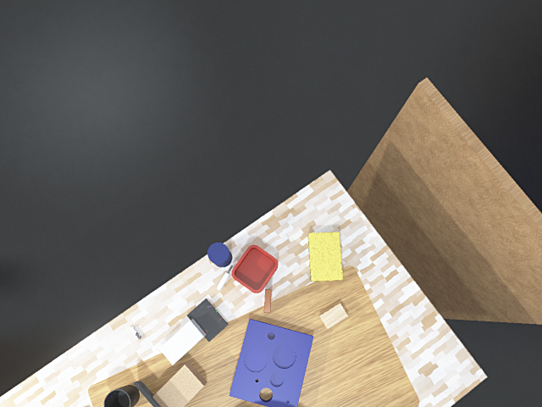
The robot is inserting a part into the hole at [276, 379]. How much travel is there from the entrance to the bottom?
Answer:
0.6 cm
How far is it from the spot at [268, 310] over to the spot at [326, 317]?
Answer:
12.1 cm
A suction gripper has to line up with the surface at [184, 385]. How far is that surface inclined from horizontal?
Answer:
0 degrees
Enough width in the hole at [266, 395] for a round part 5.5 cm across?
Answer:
No
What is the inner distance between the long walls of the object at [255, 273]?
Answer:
6.0 cm
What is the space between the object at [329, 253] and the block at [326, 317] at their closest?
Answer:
4.4 cm
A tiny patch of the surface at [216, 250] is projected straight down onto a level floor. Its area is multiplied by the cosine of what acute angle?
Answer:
0 degrees
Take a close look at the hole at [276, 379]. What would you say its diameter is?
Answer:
2.6 cm
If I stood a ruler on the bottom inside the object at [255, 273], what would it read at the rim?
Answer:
2.7 cm
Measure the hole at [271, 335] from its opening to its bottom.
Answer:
1.3 cm
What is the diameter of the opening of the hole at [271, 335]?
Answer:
1.4 cm
